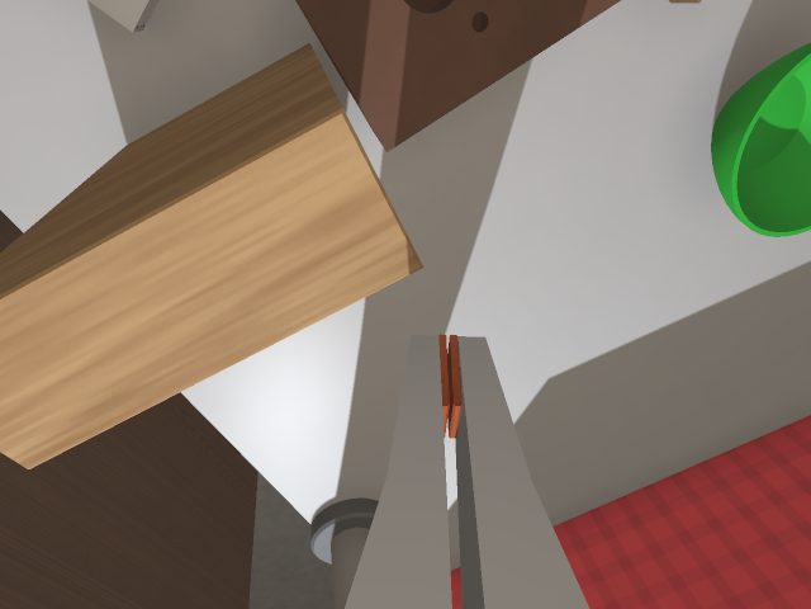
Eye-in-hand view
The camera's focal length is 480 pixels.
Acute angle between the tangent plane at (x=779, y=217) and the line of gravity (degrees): 21
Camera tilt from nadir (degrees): 34
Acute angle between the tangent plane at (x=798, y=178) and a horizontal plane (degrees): 58
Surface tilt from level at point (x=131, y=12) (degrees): 0
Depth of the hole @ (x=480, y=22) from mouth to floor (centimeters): 1.1
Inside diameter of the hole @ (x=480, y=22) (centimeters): 0.9
